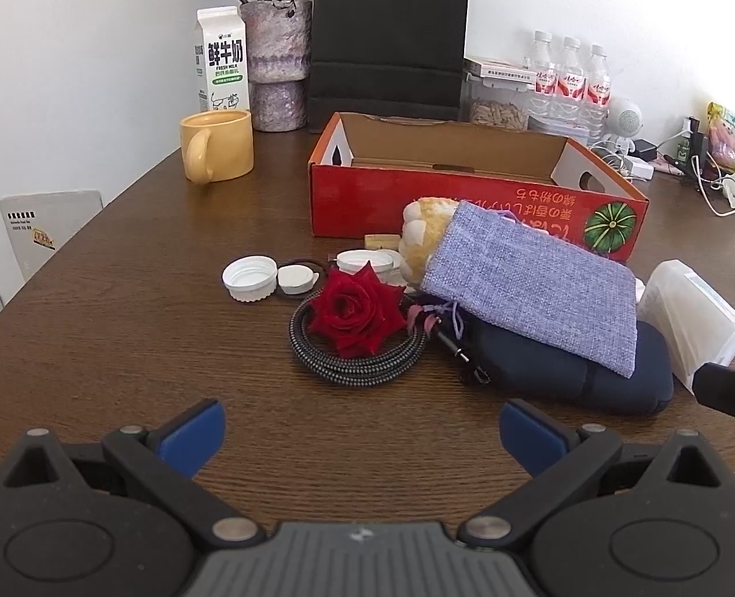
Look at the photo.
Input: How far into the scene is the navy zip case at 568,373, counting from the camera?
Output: 8.9 inches
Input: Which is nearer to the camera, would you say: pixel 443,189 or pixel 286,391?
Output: pixel 286,391
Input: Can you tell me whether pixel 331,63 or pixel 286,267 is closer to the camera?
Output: pixel 286,267
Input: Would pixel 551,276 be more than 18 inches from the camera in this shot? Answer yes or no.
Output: no
